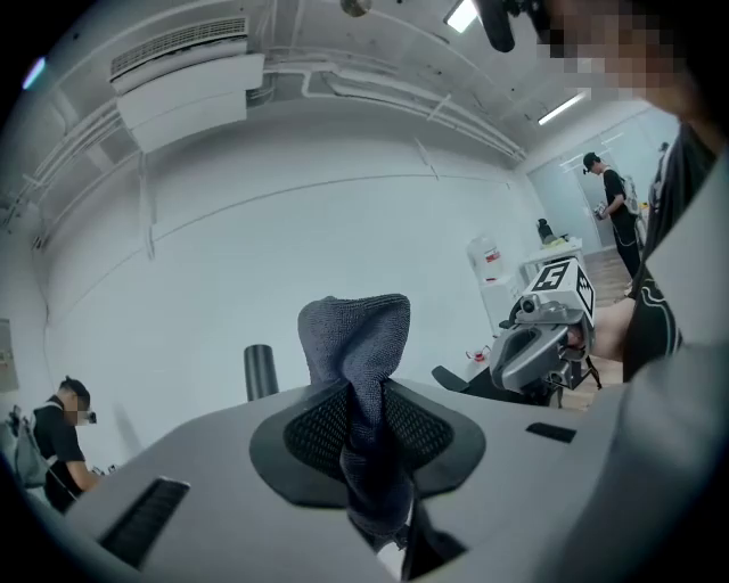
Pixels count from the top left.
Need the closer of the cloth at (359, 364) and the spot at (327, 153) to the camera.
The cloth at (359, 364).

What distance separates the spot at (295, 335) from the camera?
About 93.7 cm.

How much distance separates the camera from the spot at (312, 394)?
About 7.9 cm.

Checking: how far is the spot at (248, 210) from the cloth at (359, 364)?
About 127.9 cm.

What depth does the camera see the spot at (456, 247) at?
About 155.9 cm.

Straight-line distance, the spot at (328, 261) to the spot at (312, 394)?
About 105.5 cm.

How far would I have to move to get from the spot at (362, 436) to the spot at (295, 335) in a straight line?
About 94.0 cm.

